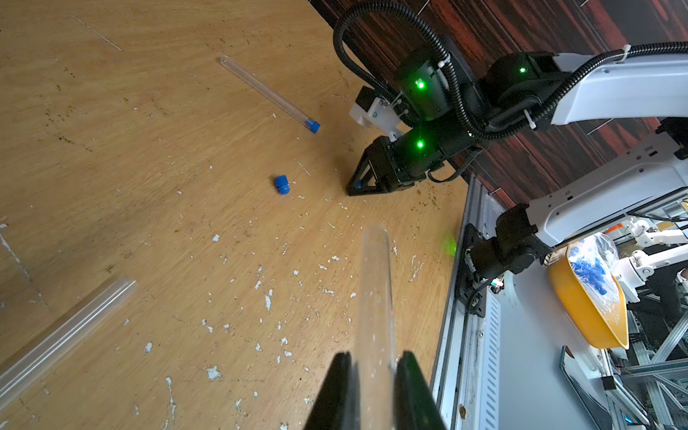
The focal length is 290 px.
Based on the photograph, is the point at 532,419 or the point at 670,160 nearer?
the point at 670,160

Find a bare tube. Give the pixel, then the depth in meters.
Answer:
[33, 358], 0.214 meters

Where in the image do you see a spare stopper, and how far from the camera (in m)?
[282, 185], 0.382 m

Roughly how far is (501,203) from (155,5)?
0.824 metres

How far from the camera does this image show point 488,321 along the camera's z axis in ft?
1.701

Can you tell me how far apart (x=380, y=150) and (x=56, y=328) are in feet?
1.098

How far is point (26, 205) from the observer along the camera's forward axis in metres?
0.246

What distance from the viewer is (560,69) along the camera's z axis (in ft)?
0.937

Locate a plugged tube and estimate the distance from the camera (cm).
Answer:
(267, 94), 44.8 cm

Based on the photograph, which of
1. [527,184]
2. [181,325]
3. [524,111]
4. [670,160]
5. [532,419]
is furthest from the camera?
[527,184]

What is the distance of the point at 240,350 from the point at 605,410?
2.608 feet

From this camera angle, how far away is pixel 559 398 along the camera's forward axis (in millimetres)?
542

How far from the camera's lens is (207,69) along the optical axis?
1.338ft

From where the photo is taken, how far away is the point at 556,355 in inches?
24.01

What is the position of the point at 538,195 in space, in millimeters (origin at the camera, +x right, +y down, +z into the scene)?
(516, -50, 728)

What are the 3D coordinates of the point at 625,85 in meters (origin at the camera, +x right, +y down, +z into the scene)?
(0.282, -0.122, 0.262)

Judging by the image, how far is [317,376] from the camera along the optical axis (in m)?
0.312

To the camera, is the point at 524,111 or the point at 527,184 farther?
the point at 527,184

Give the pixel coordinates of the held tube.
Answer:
(375,299)

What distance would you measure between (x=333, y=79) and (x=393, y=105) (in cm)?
25.4

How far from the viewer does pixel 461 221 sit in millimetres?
636
